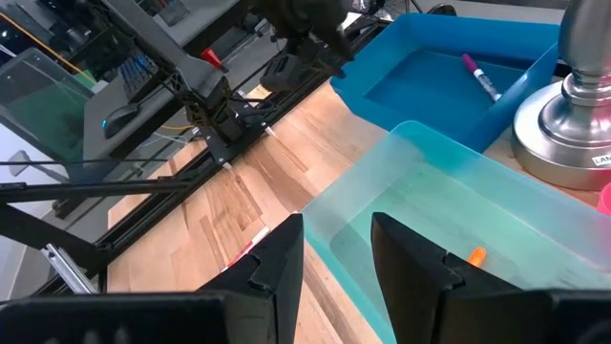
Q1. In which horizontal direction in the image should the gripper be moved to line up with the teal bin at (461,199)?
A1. right

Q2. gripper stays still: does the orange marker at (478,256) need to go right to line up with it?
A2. No

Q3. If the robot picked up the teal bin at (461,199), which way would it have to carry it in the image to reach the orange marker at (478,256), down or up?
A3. down

